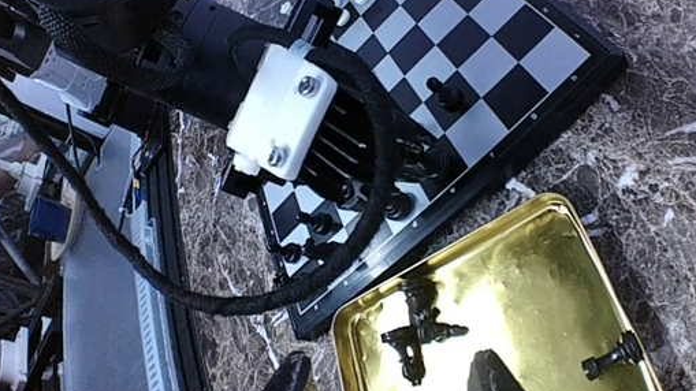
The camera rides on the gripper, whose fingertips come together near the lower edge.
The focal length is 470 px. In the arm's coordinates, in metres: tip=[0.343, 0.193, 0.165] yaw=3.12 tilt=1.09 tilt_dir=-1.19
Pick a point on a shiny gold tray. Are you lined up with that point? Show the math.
Shiny gold tray: at (525, 283)
Going straight down, the gripper lands at: (580, 360)
Offset right in the picture ≈ -0.027 m
Offset up in the picture ≈ 0.044 m
Picture right, in the arm's axes = (cos(yaw), sin(yaw)) = (cos(3.12), sin(3.12)) = (-1.000, 0.022)
Picture up, in the arm's axes = (-sin(yaw), cos(yaw)) = (-0.022, -1.000)
Move = offset right * picture right + offset up * picture up = -0.027 * (-1.000, 0.022) + 0.044 * (-0.022, -1.000) = (0.026, -0.045) m
New position = tip + move = (0.343, 0.193) + (0.026, -0.045) = (0.369, 0.148) m
Length of the move = sqrt(0.026^2 + (-0.045)^2) = 0.052 m
Lined up (within 0.02 m)? 0.052 >= 0.02, so no
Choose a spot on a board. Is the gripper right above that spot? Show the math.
Board: at (454, 18)
Going straight down, the gripper lands at: (580, 360)
Offset right in the picture ≈ -0.046 m
Offset up in the picture ≈ 0.229 m
Picture right, in the arm's axes = (cos(yaw), sin(yaw)) = (cos(3.12), sin(3.12)) = (-1.000, 0.022)
Picture up, in the arm's axes = (-sin(yaw), cos(yaw)) = (-0.022, -1.000)
Move = offset right * picture right + offset up * picture up = -0.046 * (-1.000, 0.022) + 0.229 * (-0.022, -1.000) = (0.041, -0.230) m
New position = tip + move = (0.343, 0.193) + (0.041, -0.230) = (0.384, -0.037) m
Length of the move = sqrt(0.041^2 + (-0.230)^2) = 0.234 m
Lined up (within 0.02 m)? 0.234 >= 0.02, so no
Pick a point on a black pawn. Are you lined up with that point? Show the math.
Black pawn: at (451, 100)
Going straight down, the gripper lands at: (580, 360)
Offset right in the picture ≈ -0.053 m
Offset up in the picture ≈ 0.160 m
Picture right, in the arm's axes = (cos(yaw), sin(yaw)) = (cos(3.12), sin(3.12)) = (-1.000, 0.022)
Picture up, in the arm's axes = (-sin(yaw), cos(yaw)) = (-0.022, -1.000)
Move = offset right * picture right + offset up * picture up = -0.053 * (-1.000, 0.022) + 0.160 * (-0.022, -1.000) = (0.049, -0.161) m
New position = tip + move = (0.343, 0.193) + (0.049, -0.161) = (0.392, 0.032) m
Length of the move = sqrt(0.049^2 + (-0.161)^2) = 0.168 m
Lined up (within 0.02 m)? 0.168 >= 0.02, so no
